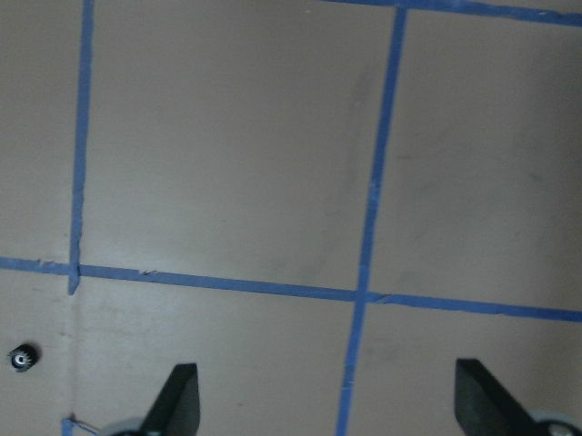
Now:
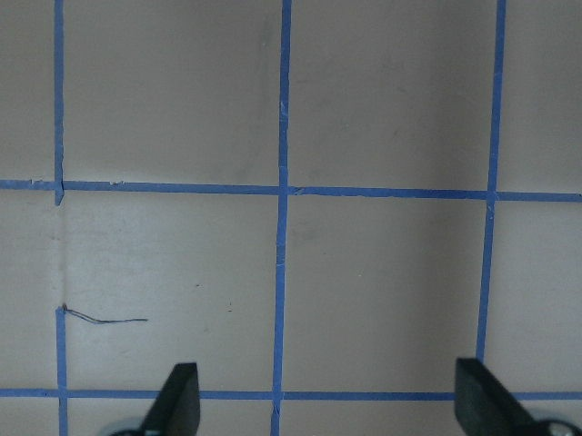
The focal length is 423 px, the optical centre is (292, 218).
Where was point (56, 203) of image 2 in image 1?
[70, 292]
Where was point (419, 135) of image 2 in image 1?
[547, 239]
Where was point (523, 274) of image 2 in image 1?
out of view
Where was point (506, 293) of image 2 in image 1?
out of view
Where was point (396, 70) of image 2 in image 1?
[527, 152]
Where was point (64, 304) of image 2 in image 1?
[72, 414]
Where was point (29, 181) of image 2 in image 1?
[37, 261]
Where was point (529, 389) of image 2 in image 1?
out of view
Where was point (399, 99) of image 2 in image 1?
[527, 191]
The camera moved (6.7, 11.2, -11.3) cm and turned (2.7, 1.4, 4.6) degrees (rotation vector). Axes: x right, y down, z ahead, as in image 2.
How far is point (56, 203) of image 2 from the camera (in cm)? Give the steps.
In image 1: (70, 292)
Lens distortion: small
Corrected for the turn = (70, 292) rotated by (-2.7, -1.4, -4.6) degrees = (62, 332)
Parallax in y = 332 - 203 = 129 px
Pixels from centre = 332 - 218 = 114 px
Depth = (focal length · move down - pixels from centre · move ahead) / parallax = (423 · 11.2 - 114 · (-11.3)) / 129 = (4737.6 - (-1288.2)) / 129 = 6025.8 / 129 = 46.7 cm
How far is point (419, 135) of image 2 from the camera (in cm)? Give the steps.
In image 1: (547, 239)
Lens distortion: small
Corrected for the turn = (547, 239) rotated by (-2.7, -1.4, -4.6) degrees = (535, 239)
Parallax in x = 535 - 419 = 116 px
Pixels from centre = 535 - 292 = 243 px
Depth = (focal length · move right - pixels from centre · move ahead) / parallax = (423 · 6.7 - 243 · (-11.3)) / 116 = (2834.1 - (-2745.9)) / 116 = 5580 / 116 = 48.1 cm
